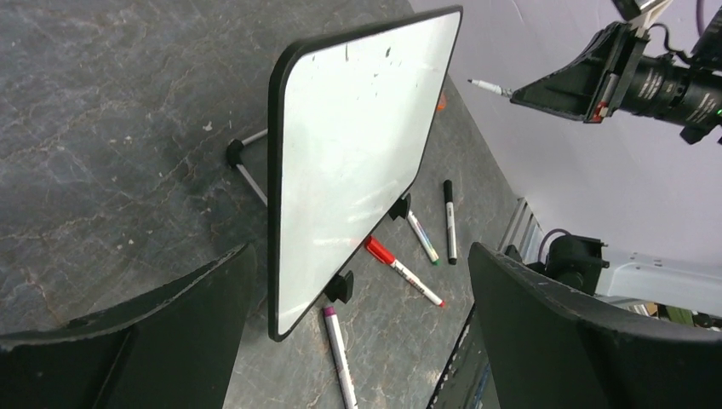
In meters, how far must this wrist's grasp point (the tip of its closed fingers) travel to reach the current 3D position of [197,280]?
0.065

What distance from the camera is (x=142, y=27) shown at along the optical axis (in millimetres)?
302

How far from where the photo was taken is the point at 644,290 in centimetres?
49.3

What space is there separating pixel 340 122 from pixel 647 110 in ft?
1.197

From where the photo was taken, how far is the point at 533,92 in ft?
1.361

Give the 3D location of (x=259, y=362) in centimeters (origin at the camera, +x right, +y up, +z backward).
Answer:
(-8.1, -11.8, -27.6)

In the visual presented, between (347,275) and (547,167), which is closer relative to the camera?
(347,275)

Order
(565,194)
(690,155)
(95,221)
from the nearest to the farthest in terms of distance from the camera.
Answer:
(95,221) < (690,155) < (565,194)

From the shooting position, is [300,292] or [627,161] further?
[627,161]

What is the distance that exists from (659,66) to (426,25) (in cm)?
27.2

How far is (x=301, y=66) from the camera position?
0.159 metres

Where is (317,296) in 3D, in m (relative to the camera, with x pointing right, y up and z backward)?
(-0.042, -0.075, -0.308)

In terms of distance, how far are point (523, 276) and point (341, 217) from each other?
19.2 cm

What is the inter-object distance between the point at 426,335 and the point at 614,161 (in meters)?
0.578

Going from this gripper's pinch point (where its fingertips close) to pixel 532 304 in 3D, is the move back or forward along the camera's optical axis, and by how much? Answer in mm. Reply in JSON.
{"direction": "back", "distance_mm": 59}

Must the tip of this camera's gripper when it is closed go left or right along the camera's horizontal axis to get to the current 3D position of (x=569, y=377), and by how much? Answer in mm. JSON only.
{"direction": "right", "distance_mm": 42}

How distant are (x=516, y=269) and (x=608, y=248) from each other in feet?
1.721

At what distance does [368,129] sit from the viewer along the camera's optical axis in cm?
26.2

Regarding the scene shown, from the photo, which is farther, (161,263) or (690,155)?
(690,155)

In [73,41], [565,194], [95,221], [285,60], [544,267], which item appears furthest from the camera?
[565,194]

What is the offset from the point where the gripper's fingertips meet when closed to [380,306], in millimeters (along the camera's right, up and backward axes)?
(16, -87, -241)

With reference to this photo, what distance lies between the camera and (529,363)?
9.2 centimetres

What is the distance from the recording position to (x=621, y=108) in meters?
0.404

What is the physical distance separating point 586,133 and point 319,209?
69.9cm

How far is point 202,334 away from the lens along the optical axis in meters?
0.098

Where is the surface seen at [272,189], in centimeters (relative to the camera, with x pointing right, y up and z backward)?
(-4.7, 0.8, -18.2)

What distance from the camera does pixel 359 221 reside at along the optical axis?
0.335 meters
